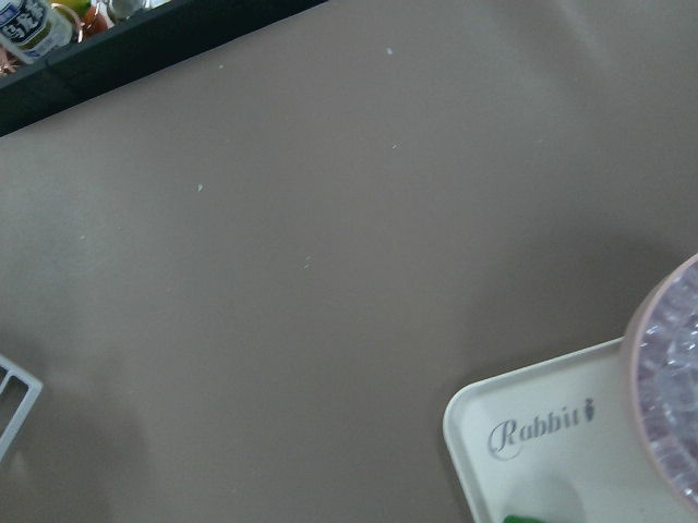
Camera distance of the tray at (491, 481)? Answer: 38.4 cm
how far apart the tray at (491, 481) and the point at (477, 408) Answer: 5.4 cm
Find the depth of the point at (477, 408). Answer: 39.5 cm
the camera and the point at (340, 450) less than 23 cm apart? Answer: No
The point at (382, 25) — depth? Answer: 47.2 cm
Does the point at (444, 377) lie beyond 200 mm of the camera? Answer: Yes
